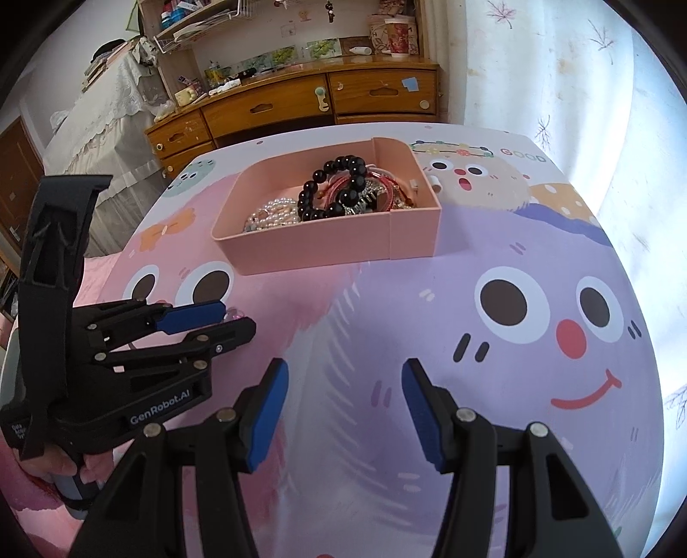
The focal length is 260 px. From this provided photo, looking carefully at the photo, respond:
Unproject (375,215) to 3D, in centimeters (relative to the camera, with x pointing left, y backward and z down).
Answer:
(-2.1, -16.9, -5.4)

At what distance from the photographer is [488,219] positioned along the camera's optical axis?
218 millimetres

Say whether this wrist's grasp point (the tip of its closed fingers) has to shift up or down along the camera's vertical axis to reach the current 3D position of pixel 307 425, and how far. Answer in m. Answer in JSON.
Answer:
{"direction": "down", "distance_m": 0.043}

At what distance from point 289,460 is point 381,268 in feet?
0.501

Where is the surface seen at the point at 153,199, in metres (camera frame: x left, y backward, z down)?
(0.953, -0.984, -0.476)

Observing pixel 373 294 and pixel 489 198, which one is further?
pixel 489 198

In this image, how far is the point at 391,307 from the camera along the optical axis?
0.598 feet

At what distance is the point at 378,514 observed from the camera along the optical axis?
110 millimetres

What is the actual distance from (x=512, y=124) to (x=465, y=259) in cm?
42.0

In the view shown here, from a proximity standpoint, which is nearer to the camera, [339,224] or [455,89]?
[339,224]

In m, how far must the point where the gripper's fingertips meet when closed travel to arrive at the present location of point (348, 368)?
0.035

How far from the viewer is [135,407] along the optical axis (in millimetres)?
70

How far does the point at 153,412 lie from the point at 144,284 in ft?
0.771

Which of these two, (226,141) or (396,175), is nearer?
(396,175)

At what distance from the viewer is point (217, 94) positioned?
0.660 m

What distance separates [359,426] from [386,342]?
2.24 inches

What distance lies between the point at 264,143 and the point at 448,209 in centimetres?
34.8

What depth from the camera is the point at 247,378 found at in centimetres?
16.7

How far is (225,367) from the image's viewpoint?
17.4 cm

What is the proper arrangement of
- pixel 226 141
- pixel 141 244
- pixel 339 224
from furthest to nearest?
pixel 226 141 → pixel 141 244 → pixel 339 224

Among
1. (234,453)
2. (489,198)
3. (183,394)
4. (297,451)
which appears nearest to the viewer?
(234,453)

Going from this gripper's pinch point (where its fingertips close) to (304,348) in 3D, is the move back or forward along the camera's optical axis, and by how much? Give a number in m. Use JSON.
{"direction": "forward", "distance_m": 0.045}

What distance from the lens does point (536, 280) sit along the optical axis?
17.5 centimetres

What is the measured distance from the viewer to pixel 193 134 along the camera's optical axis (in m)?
0.779

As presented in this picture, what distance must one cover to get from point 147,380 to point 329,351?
0.371 feet

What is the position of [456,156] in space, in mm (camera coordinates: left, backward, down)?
(-147, -289, -185)

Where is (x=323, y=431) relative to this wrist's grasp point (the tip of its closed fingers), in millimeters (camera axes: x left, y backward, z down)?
(14, -13, 45)
